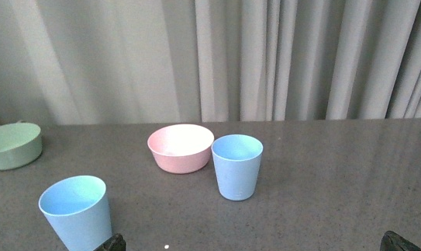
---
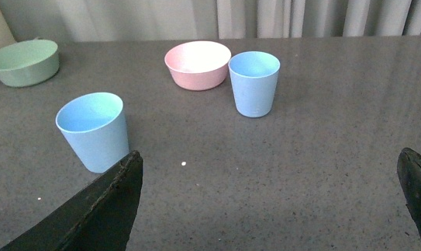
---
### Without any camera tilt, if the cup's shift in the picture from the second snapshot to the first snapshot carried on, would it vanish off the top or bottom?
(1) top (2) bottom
2

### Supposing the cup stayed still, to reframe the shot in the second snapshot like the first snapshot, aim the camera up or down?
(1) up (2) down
1

